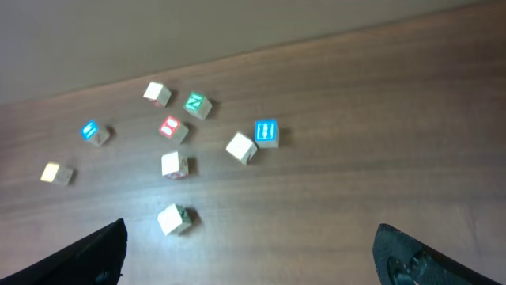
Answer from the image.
> Given the gripper's current pointing direction, how far ahead of the fingertips is the green-faced cube seen at (198, 105) (cm)?
33.0 cm in the pointing direction.
> From the jaws, how far left or right is the green-faced cube seen at (198, 105) (cm)?
Close to 8.7 cm to the left.
